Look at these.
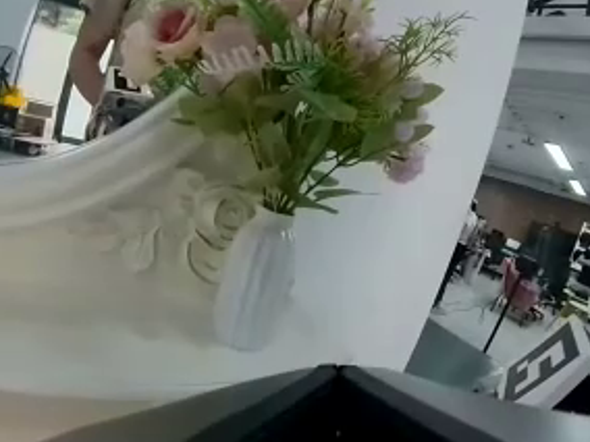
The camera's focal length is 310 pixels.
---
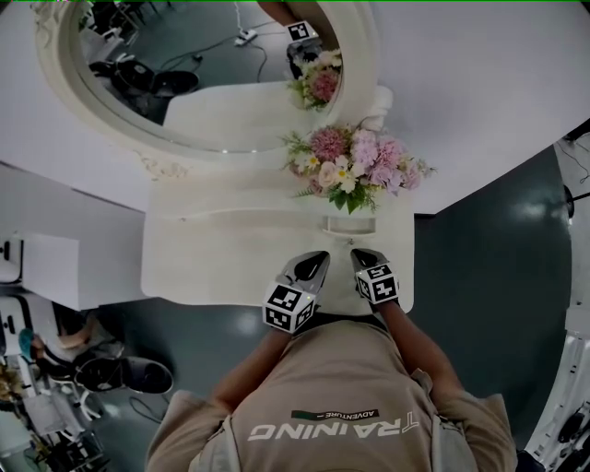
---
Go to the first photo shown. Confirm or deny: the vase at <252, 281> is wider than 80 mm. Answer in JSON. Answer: {"answer": false}
